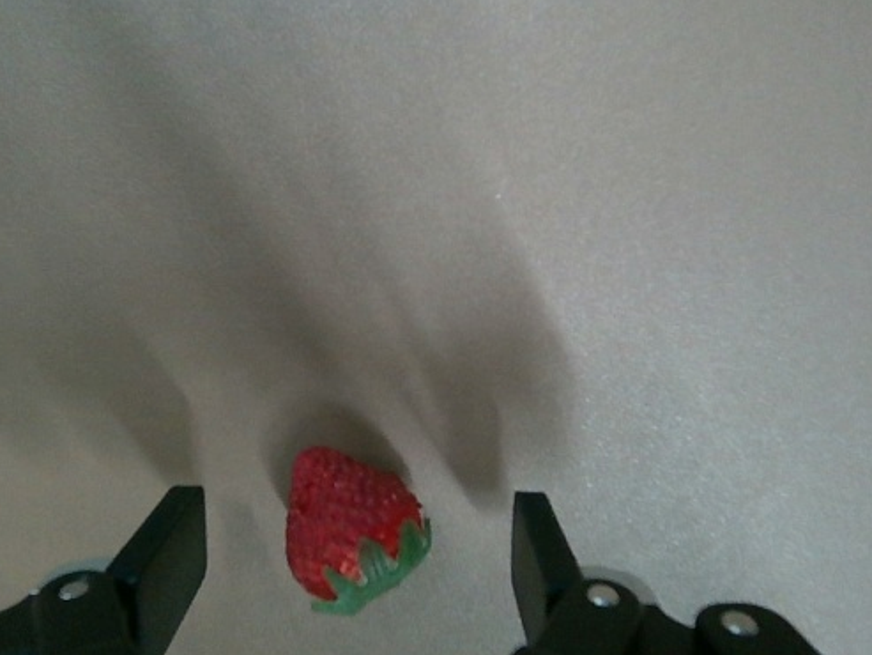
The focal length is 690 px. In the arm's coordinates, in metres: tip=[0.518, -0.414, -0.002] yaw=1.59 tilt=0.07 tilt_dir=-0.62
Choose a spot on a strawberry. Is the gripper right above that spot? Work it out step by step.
Strawberry: pixel (358, 531)
Where the gripper would land: (358, 543)
Offset right in the image: about 0.002 m
Offset up in the image: about 0.013 m
Image right, in the arm's axes = (cos(yaw), sin(yaw)) = (cos(1.59), sin(1.59)) = (-0.019, 1.000)
Image up, in the arm's axes = (-sin(yaw), cos(yaw)) = (-1.000, -0.019)
Move = offset right * image right + offset up * image up = 0.002 * (-0.019, 1.000) + 0.013 * (-1.000, -0.019) = (-0.013, 0.002) m
Goal = tip + move = (0.518, -0.414) + (-0.013, 0.002) = (0.505, -0.412) m
Distance to move = sqrt((-0.013)^2 + 0.002^2) = 0.013 m
Lined up (within 0.02 m)? 0.013 < 0.02, so yes
